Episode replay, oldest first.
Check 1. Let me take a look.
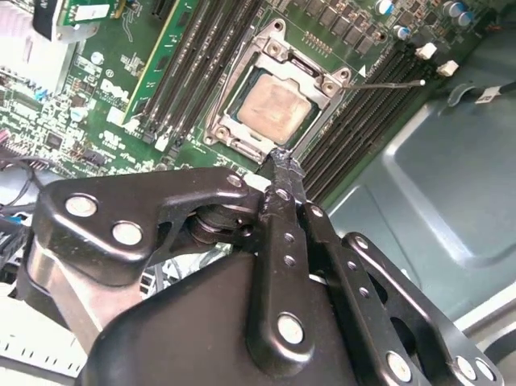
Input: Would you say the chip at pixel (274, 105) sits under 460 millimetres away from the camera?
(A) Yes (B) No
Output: (A) Yes
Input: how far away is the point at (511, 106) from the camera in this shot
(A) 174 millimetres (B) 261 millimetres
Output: (A) 174 millimetres
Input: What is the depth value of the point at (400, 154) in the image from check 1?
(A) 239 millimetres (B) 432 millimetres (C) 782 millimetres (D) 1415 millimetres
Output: (A) 239 millimetres
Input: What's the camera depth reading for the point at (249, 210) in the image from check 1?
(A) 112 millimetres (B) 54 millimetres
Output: (A) 112 millimetres
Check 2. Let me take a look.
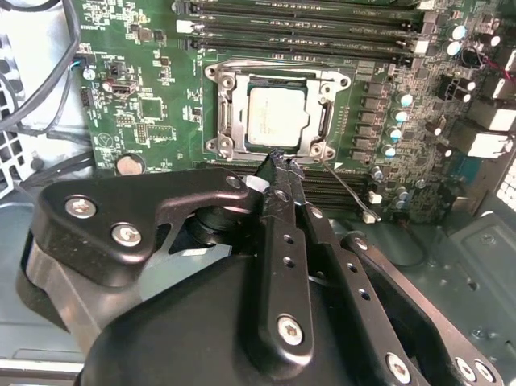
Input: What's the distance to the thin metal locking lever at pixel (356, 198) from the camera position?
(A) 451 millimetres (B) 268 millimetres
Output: (B) 268 millimetres
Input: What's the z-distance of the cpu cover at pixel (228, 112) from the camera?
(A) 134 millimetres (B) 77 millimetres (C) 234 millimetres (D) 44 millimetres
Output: (C) 234 millimetres
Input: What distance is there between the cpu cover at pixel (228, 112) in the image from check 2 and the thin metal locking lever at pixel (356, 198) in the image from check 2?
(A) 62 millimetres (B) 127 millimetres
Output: (B) 127 millimetres
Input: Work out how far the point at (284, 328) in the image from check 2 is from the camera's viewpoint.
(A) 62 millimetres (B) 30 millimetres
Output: (A) 62 millimetres
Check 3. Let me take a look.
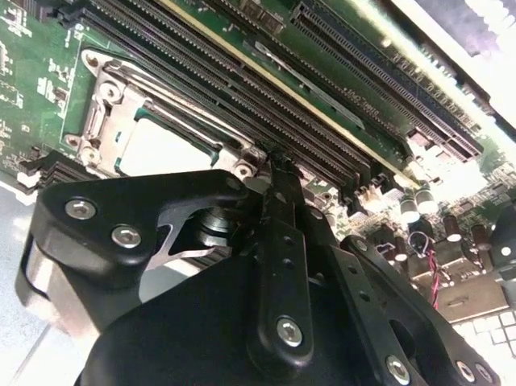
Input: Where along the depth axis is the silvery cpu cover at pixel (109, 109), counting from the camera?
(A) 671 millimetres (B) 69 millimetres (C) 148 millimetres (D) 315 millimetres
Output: (C) 148 millimetres
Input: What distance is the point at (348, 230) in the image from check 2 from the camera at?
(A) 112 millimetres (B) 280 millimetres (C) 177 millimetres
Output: (B) 280 millimetres
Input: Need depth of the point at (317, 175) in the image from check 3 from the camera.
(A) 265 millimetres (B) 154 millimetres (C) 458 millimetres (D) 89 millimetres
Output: (B) 154 millimetres
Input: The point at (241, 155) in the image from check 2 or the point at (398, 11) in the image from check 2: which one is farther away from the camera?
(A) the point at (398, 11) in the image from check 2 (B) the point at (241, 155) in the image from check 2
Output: (B) the point at (241, 155) in the image from check 2
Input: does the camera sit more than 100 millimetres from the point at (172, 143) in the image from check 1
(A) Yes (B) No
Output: (A) Yes
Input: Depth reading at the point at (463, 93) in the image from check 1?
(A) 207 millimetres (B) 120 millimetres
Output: (A) 207 millimetres
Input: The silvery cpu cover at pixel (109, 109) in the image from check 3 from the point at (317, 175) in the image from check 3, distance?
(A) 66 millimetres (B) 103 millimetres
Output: (B) 103 millimetres
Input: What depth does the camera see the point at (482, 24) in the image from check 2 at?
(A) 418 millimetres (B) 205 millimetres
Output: (B) 205 millimetres
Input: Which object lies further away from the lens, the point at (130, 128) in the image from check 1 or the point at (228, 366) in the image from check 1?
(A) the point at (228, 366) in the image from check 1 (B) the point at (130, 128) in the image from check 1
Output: (B) the point at (130, 128) in the image from check 1
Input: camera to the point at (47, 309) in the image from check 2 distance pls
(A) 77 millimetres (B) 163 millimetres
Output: (A) 77 millimetres
